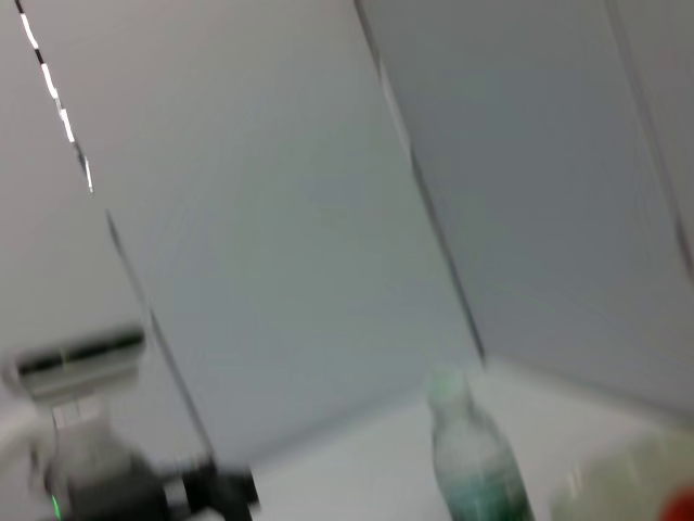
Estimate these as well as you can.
<question>Which lies at the greater depth: the surface at x=358, y=270 or the plate at x=619, y=488?</question>
<answer>The surface at x=358, y=270.</answer>
<question>How far back from the lens is the surface at x=657, y=215 (millimetres)?</question>
<answer>Approx. 655 mm.</answer>
<question>How much is the distance from the surface at x=313, y=493 to the plate at x=619, y=488 (millimetres)?</question>
<answer>Approx. 413 mm.</answer>
<question>Is the surface at x=332, y=48 or is the surface at x=573, y=424 the farther one from the camera?</question>
<answer>The surface at x=332, y=48.</answer>
